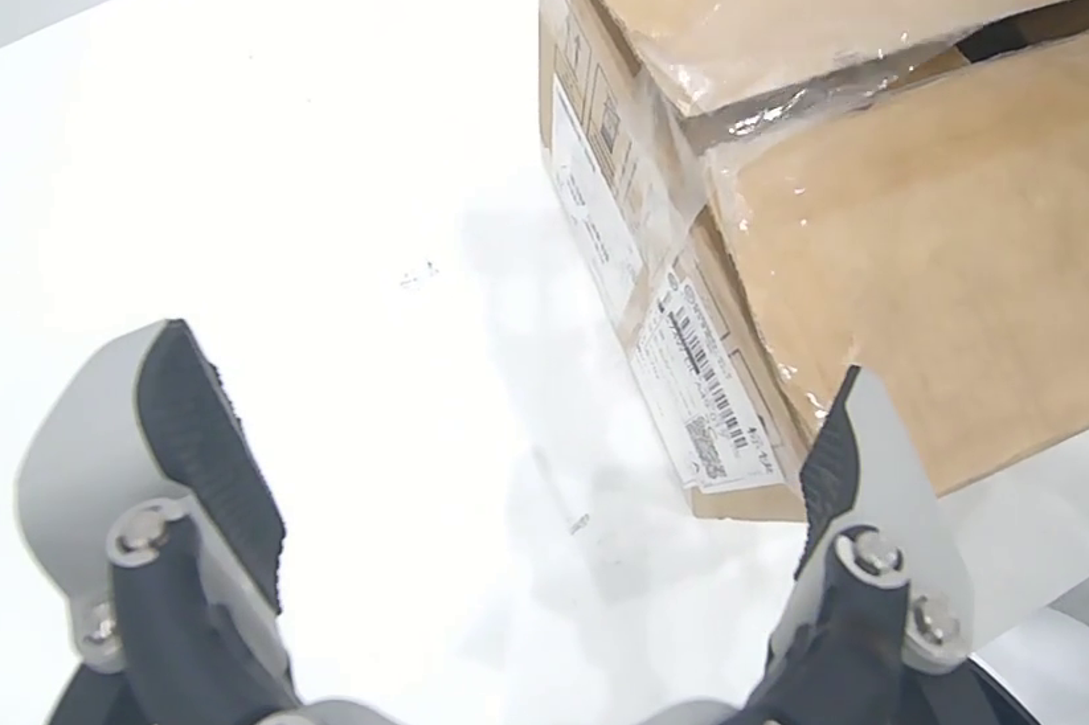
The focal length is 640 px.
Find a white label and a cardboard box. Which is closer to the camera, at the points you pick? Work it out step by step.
White label: pixel (711, 429), depth ≈ 25.5 cm
Cardboard box: pixel (752, 21), depth ≈ 21.6 cm
Comparison: 21.6 < 25.5
Closer: cardboard box
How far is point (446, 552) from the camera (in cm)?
33.3
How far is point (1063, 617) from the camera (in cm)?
59.5
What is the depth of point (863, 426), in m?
0.105
